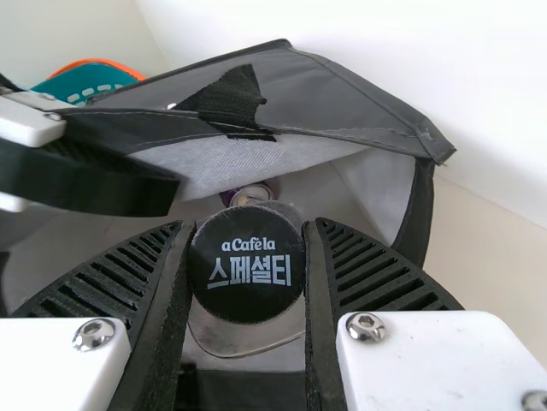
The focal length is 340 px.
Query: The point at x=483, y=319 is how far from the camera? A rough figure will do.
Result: The camera is 6 centimetres from the point at x=483, y=319.
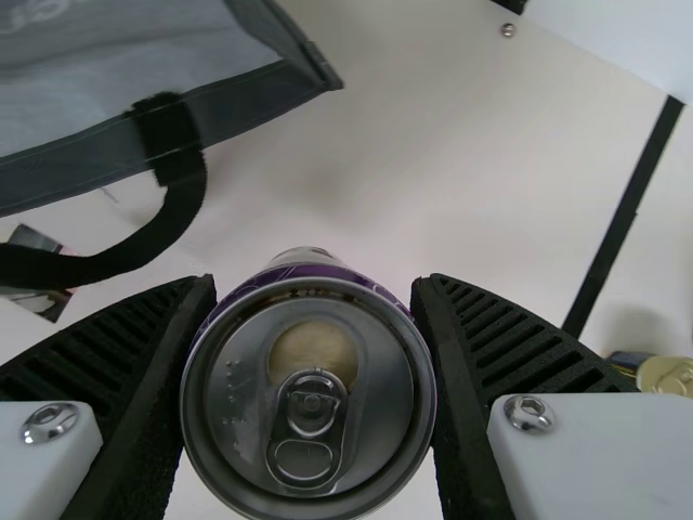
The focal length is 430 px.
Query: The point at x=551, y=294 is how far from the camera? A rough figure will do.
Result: The camera is 37 centimetres from the point at x=551, y=294.
